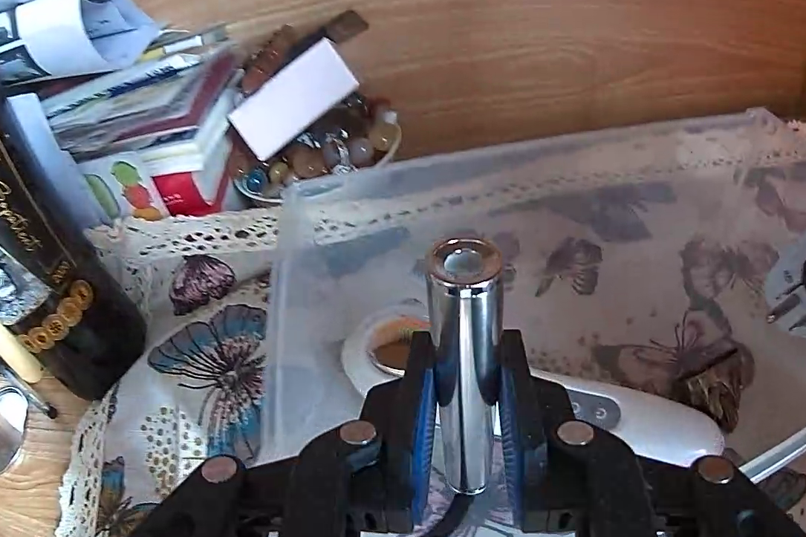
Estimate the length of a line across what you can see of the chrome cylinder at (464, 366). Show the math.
True span ≈ 1.4 cm
Opposite edges: (437, 366), (499, 367)
Span in pixels = sqrt((499 - 437)^2 + (367 - 366)^2) = 62 px
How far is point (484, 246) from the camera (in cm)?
9.8
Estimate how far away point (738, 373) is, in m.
0.176
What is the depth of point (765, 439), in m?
0.149
